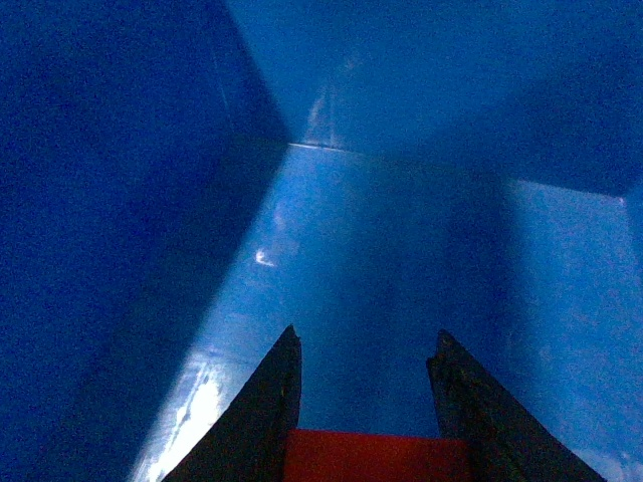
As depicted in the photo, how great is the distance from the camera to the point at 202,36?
0.891 feet

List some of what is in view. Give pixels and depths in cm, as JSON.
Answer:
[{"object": "magnetic block", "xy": [373, 455], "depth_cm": 6.7}]

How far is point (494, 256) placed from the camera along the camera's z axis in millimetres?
271

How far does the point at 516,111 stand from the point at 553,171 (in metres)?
0.059

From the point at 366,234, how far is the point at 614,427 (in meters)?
0.176

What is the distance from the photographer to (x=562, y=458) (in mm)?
64

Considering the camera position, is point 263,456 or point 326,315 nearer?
point 263,456

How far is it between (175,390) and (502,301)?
0.658 ft

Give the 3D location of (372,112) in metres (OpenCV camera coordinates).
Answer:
(0.031, -0.103, 0.297)

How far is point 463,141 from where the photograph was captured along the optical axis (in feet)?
0.971

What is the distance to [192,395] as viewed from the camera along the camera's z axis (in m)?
0.219

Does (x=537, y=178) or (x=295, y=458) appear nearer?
(x=295, y=458)

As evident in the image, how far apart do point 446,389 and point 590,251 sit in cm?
24.1

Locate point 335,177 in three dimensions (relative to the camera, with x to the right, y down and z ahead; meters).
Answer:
(0.004, -0.058, 0.313)

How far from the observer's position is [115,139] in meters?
0.216

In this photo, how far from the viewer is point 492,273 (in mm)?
264

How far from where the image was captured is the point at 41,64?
16.9cm

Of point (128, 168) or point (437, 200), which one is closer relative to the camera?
point (128, 168)
